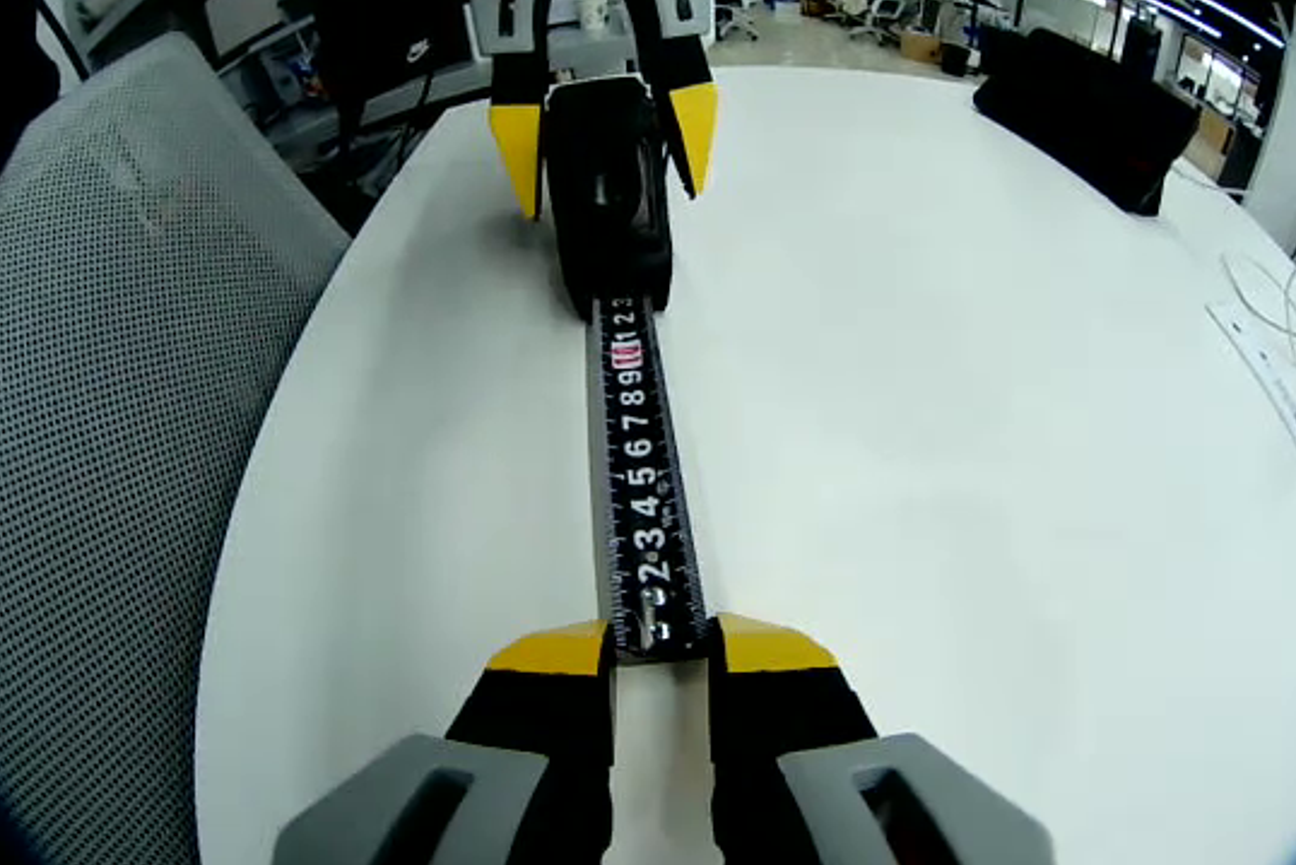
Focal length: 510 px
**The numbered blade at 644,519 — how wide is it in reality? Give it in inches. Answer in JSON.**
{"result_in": 0.9}

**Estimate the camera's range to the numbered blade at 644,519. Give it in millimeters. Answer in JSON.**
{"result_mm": 139}

